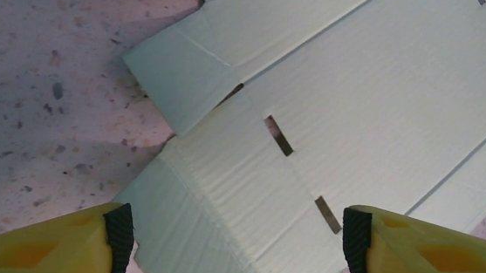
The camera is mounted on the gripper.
To center the box at 345,63 on the gripper's axis, what sideways and vertical motion is required in cm?
=> right 5.5 cm / up 1.0 cm
How far is the box at 345,63 from where the picture was taken in cm?
=> approx. 17.2 cm
